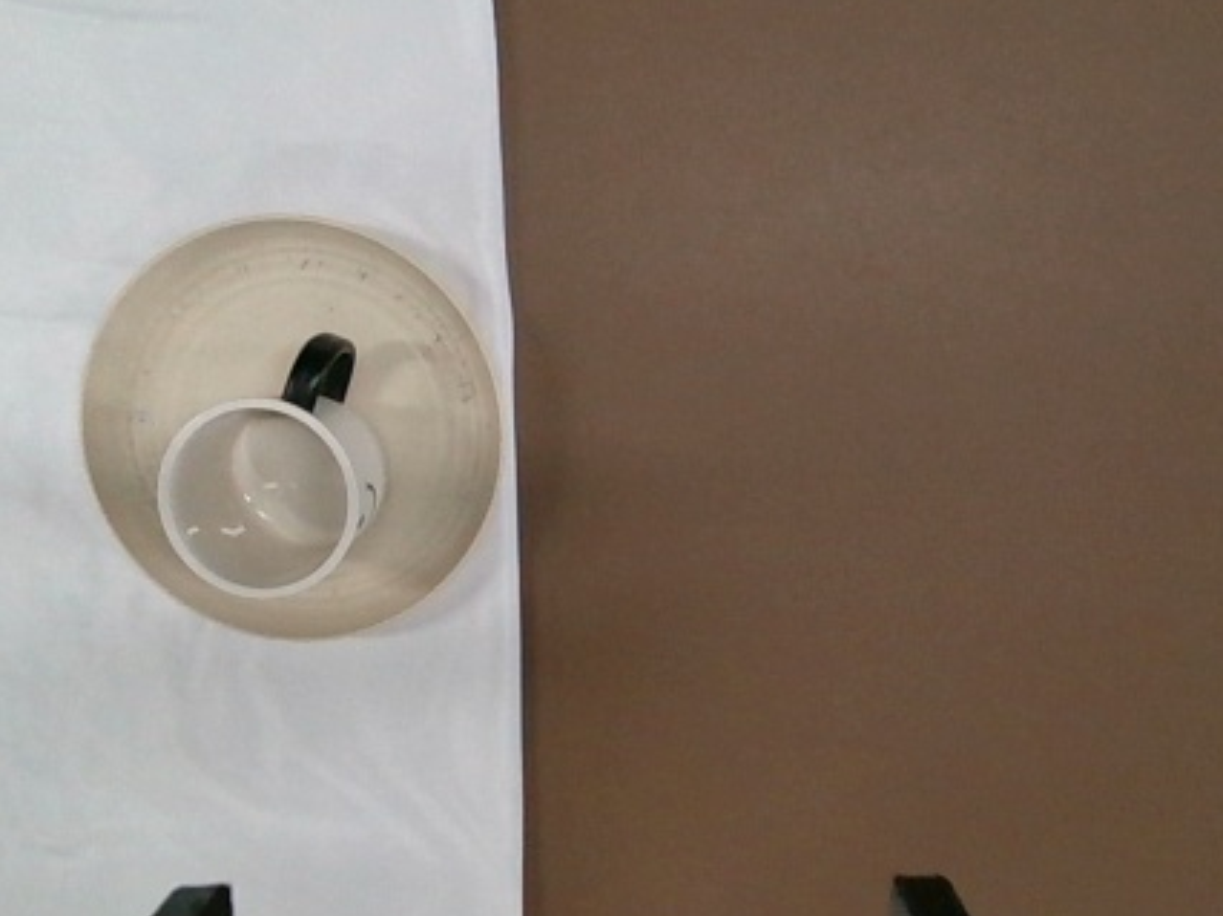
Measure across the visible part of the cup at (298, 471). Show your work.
Physical span ≈ 11.3 cm
Opposite edges: (176, 553), (367, 425)
Span in the image = sqrt((367 - 176)^2 + (553 - 425)^2) = 230 px
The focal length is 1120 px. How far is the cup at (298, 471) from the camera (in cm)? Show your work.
Depth = focal length * physical span / span in the image = 1120 * 11.3 / 230 = 55.0 cm
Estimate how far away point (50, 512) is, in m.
0.62
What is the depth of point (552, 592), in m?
0.63
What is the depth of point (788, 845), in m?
0.65
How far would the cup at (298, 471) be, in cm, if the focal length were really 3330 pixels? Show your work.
Depth = focal length * physical span / span in the image = 3330 * 11.3 / 230 = 163.6 cm
